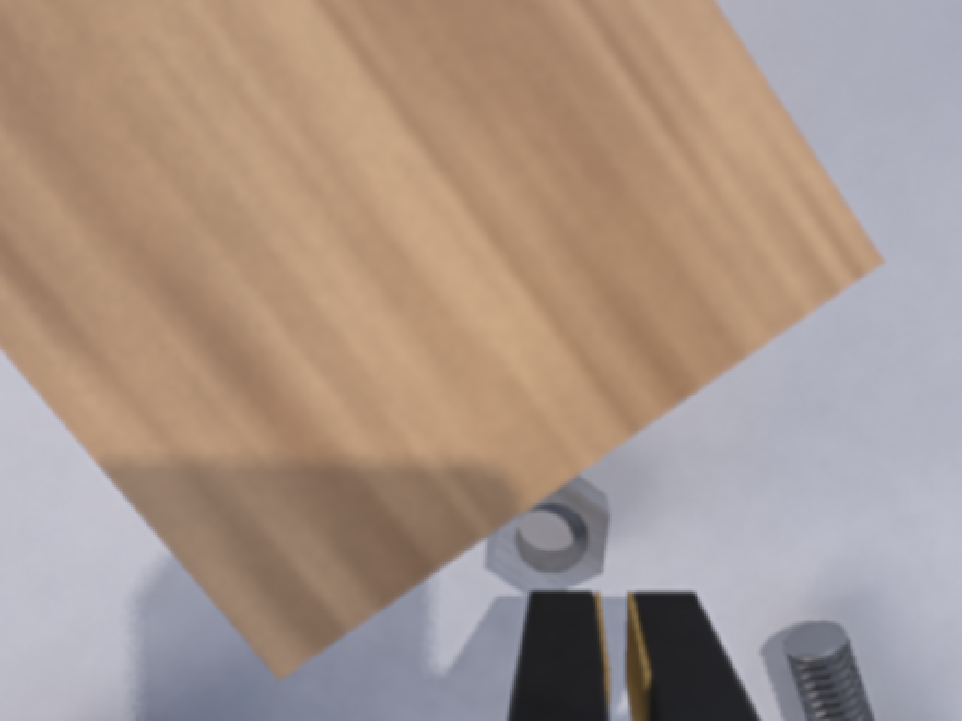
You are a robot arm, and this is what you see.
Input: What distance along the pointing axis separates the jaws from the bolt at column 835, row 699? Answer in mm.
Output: About 13 mm.
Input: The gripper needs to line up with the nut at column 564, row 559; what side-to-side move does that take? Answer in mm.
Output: 6 mm to the left.
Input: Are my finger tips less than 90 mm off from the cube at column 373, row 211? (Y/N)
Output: Y.
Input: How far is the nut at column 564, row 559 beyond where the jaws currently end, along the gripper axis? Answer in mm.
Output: About 19 mm.
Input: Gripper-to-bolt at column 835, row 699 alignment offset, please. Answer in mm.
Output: 34 mm to the right, 17 mm down.
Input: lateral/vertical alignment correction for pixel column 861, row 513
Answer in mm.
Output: 40 mm to the right, 8 mm up.
